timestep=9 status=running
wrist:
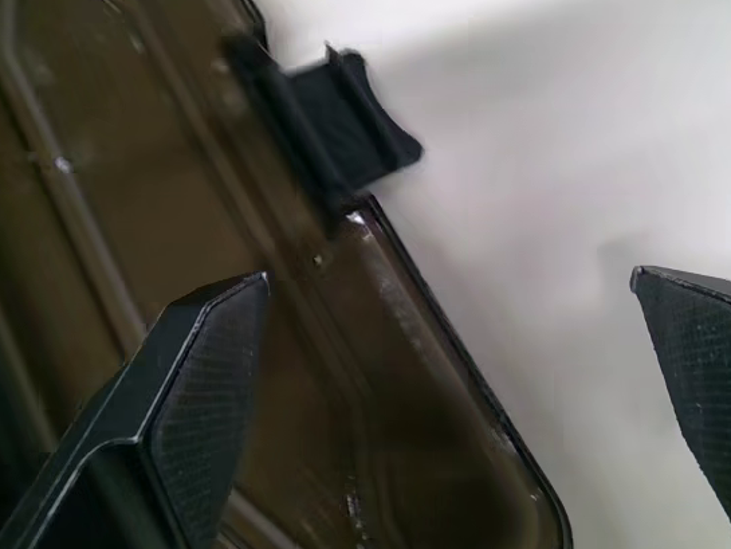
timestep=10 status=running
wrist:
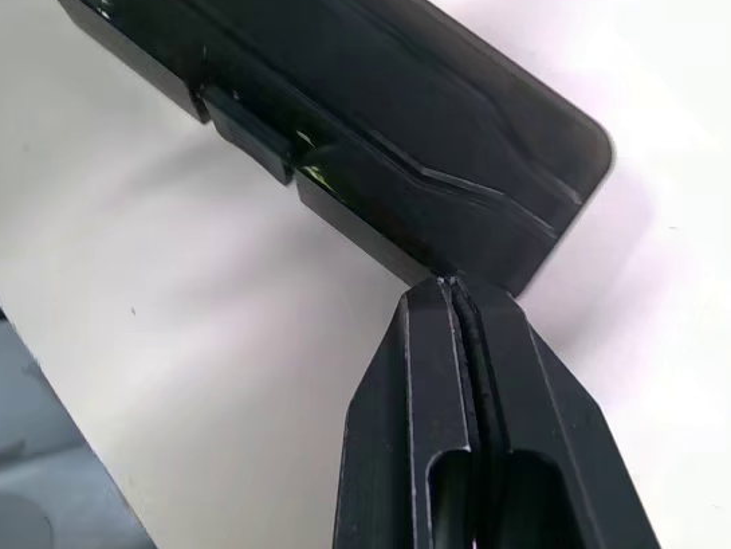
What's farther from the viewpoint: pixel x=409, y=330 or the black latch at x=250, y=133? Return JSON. {"result": "black latch at x=250, y=133"}
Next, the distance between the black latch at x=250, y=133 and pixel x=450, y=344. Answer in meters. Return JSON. {"result_m": 0.076}
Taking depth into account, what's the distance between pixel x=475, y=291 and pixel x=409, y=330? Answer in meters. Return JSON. {"result_m": 0.014}
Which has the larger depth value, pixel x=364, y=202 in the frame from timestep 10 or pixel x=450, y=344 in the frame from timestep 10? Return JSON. {"result": "pixel x=364, y=202 in the frame from timestep 10"}
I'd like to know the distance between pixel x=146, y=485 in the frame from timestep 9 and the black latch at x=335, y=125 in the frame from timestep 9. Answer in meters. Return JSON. {"result_m": 0.087}
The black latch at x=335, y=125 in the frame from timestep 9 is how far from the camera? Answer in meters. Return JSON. {"result_m": 0.122}
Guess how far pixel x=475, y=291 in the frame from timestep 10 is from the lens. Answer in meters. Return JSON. {"result_m": 0.079}
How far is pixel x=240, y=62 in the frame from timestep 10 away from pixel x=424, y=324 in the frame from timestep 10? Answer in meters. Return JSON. {"result_m": 0.079}
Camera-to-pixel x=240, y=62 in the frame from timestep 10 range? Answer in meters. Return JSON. {"result_m": 0.118}
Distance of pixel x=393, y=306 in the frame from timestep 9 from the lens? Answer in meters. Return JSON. {"result_m": 0.113}
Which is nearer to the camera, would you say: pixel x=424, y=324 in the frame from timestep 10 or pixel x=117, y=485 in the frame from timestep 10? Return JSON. {"result": "pixel x=424, y=324 in the frame from timestep 10"}
